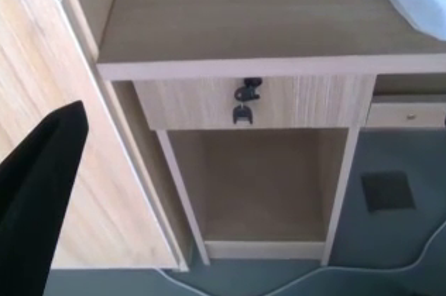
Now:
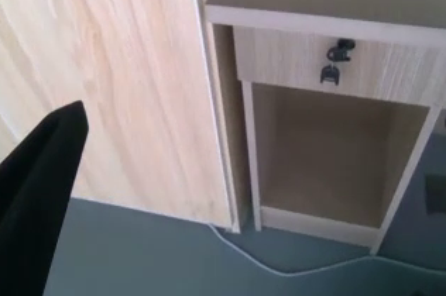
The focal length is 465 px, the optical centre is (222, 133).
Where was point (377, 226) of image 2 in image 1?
[323, 239]
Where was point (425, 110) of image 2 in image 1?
[345, 130]
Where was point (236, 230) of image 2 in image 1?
[184, 269]
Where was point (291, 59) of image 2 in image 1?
[200, 104]
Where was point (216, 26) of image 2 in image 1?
[115, 82]
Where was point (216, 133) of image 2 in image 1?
[140, 184]
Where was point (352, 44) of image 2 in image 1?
[258, 81]
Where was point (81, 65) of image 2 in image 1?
out of view
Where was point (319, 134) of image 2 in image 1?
[251, 155]
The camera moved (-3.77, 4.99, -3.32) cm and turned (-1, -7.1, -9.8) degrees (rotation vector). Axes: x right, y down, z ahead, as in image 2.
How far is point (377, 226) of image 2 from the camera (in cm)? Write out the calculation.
In image 1: (323, 239)
Lens distortion: small
With the camera's turn undone = (323, 239) rotated by (1, 7.1, 9.8) degrees = (365, 255)
Parallax in y = 255 - 226 = 29 px
Pixels from centre = 255 - 133 = 122 px
Depth = (focal length * move down - pixels from centre * move ahead) / parallax = (465 * 4.99 - 122 * (-3.32)) / 29 = (2320.35 - (-405.04)) / 29 = 2725.39 / 29 = 94.0 cm
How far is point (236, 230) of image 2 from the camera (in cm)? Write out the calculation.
In image 1: (184, 269)
Lens distortion: small
With the camera's turn undone = (184, 269) rotated by (1, 7.1, 9.8) degrees = (220, 256)
Parallax in y = 256 - 230 = 26 px
Pixels from centre = 256 - 133 = 123 px
Depth = (focal length * move down - pixels from centre * move ahead) / parallax = (465 * 4.99 - 123 * (-3.32)) / 26 = (2320.35 - (-408.36)) / 26 = 2728.71 / 26 = 105.0 cm
